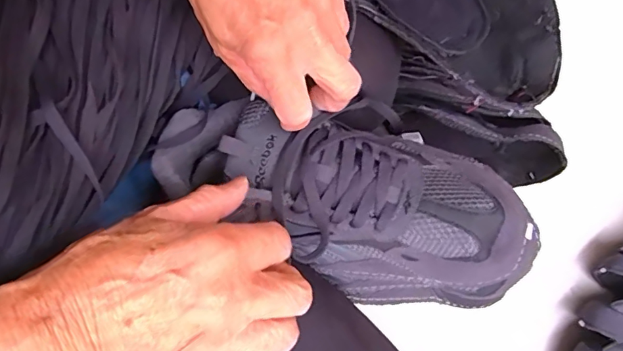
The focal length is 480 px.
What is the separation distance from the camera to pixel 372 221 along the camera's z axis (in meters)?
0.300

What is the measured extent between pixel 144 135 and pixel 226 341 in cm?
15.8

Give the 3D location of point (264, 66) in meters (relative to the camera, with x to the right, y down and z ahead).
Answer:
(-0.025, -0.057, 0.251)

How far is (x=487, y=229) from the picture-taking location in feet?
0.962

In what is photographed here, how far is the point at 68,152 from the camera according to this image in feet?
0.896

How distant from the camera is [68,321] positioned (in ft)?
0.646

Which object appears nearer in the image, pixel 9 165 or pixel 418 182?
pixel 9 165

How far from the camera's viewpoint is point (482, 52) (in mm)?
402

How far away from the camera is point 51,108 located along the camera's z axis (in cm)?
26.6

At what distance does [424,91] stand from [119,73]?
0.325 meters

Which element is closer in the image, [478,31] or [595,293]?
[478,31]

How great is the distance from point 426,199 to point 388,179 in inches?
1.06

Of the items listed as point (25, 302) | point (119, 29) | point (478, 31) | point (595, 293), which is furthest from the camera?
point (595, 293)

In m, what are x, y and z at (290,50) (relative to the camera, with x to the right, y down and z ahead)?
(-0.011, -0.064, 0.247)

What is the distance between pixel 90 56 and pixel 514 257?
0.290 metres

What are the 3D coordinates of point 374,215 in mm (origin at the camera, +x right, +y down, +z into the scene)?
(40, 25, 301)

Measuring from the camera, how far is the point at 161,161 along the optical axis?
0.334m

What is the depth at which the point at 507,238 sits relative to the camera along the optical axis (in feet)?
0.975

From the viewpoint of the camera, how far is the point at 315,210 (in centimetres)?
29.4

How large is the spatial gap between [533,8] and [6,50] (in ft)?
1.210

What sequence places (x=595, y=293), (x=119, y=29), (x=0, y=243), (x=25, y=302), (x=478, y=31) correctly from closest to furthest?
(x=25, y=302)
(x=0, y=243)
(x=119, y=29)
(x=478, y=31)
(x=595, y=293)

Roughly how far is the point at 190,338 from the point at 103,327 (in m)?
0.037

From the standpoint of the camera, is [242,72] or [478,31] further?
[478,31]
